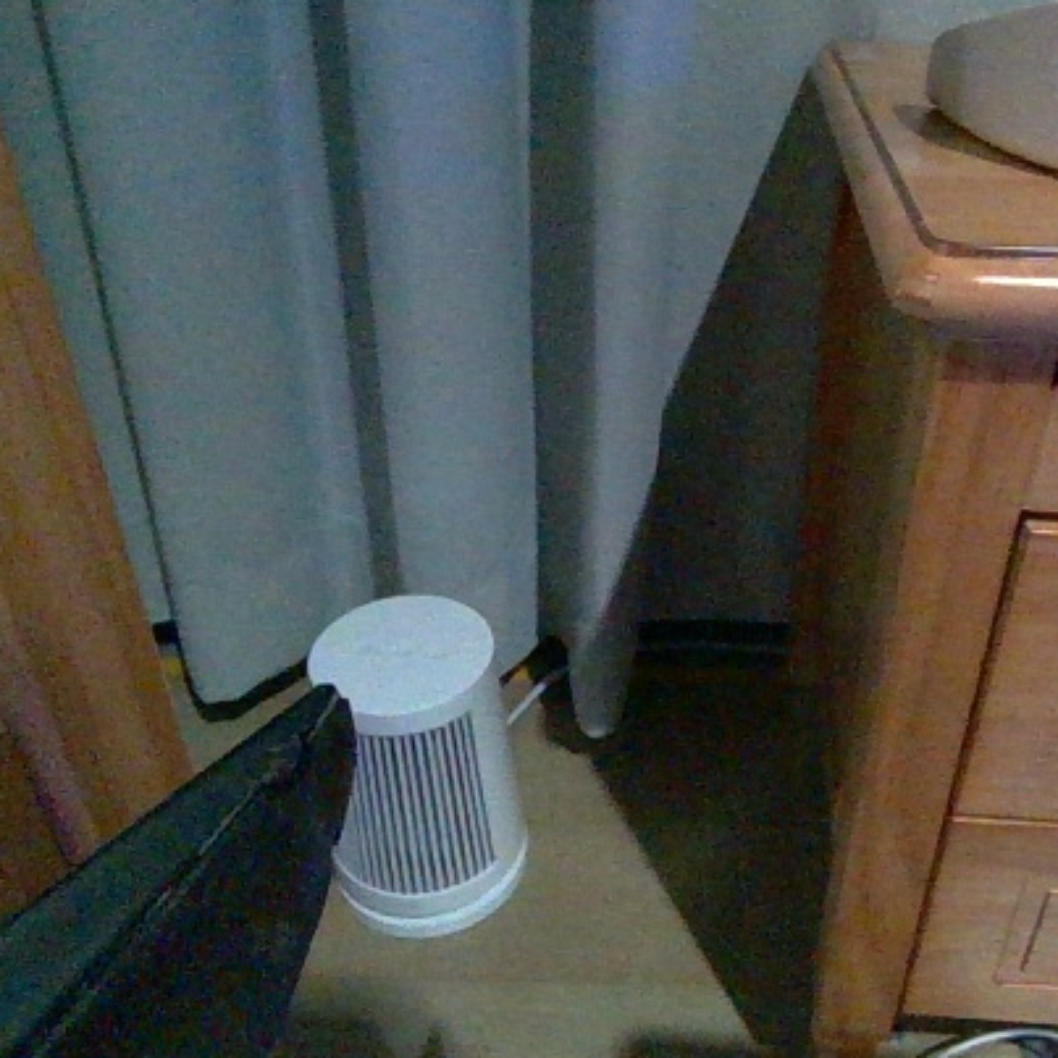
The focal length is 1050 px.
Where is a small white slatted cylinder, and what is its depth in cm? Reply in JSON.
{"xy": [418, 765], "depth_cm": 64.2}
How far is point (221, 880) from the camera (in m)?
0.08
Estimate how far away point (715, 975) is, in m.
0.69
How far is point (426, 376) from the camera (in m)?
0.67
